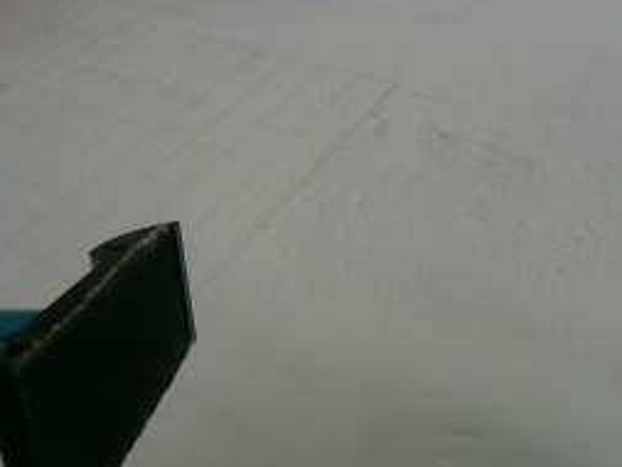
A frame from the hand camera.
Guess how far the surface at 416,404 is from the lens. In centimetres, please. 13.3 centimetres
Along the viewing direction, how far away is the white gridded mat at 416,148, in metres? 0.201 metres
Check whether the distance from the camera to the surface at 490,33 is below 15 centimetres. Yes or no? no
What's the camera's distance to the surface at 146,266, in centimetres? 8.4 centimetres
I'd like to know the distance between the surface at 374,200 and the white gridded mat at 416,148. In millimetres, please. 32 millimetres
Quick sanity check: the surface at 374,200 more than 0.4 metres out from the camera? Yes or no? no
